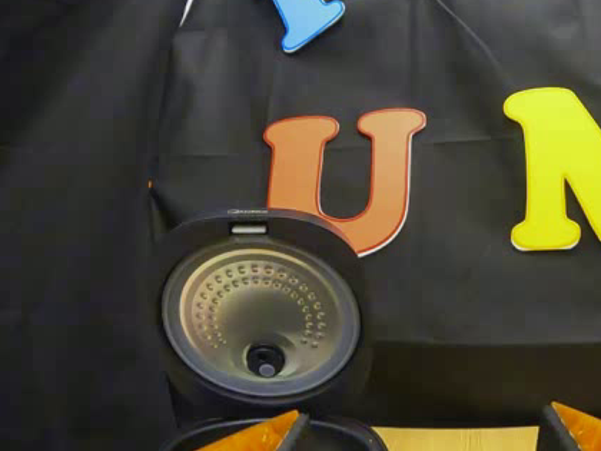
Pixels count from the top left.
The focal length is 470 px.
**Quick one: the spot at (153, 116) nearer the lens than the spot at (487, 5)?**
no

**Quick one: the spot at (288, 156) nearer the lens than the spot at (485, 79)?**
no

**Quick one: the spot at (191, 63) nearer the lens than the spot at (490, 90)?**
no

**I want to know how far the spot at (485, 79) is from the spot at (229, 10). In cm, please. A rough figure will do. Leave out the unit.**
68

**Please report the distance between the lens and the spot at (229, 10). In cm, please. A rough figure will do. Leave out the unit.**
100

**Between the spot at (487, 5) and the spot at (191, 63), what's the distance? In cm, please. A rough figure will do. Leave out the unit.**
67

